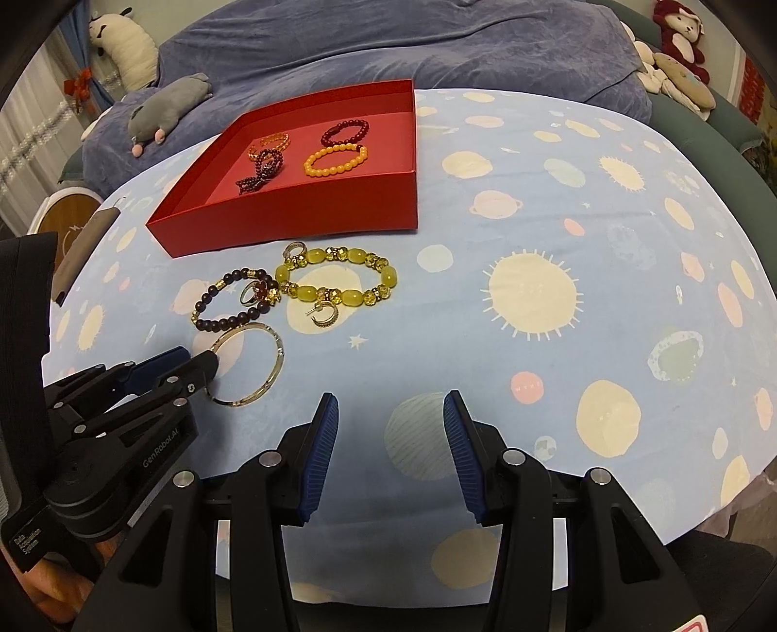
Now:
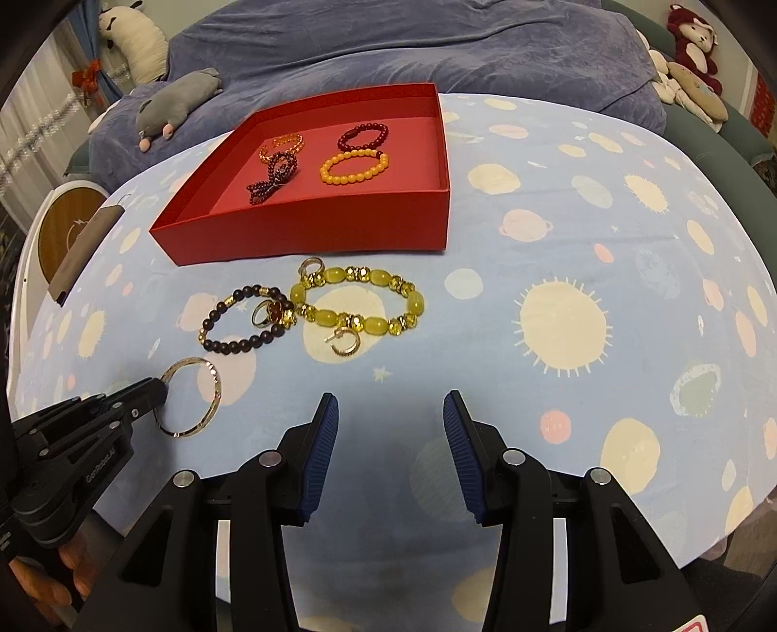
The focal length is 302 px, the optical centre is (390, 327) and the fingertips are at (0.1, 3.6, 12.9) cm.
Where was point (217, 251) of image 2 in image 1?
[209, 241]
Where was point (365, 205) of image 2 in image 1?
[343, 191]
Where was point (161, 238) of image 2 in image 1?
[157, 231]
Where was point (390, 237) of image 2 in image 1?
[366, 219]
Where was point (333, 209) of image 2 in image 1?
[314, 196]
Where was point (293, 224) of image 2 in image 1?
[277, 210]
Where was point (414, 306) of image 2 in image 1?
[387, 278]
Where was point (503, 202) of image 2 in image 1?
[475, 185]
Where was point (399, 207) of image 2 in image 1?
[370, 189]
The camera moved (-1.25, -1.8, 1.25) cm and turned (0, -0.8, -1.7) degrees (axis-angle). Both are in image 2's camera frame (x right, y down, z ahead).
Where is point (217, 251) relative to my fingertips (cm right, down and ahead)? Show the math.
Same point in image 1: (209, 241)
Lens distortion: too large to triangulate
Depth ≈ 20.9 cm
Right of the camera ≈ -13.9 cm
Down from the camera ≈ -6.1 cm
From the fingertips = (right, down, depth) - fingertips = (-13.9, -6.1, 20.9) - (0.1, 3.6, 12.9) = (-14.0, -9.7, 8.0) cm
If I closed now, would that point be between the fingertips? no
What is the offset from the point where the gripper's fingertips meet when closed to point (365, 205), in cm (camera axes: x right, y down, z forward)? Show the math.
Same point in image 1: (343, 191)
Lens distortion: too large to triangulate
Depth ≈ 16.6 cm
Right of the camera ≈ -1.4 cm
Down from the camera ≈ -7.1 cm
From the fingertips = (right, down, depth) - fingertips = (-1.4, -7.1, 16.6) - (0.1, 3.6, 12.9) = (-1.5, -10.7, 3.7) cm
If I closed now, would that point be between the fingertips? no
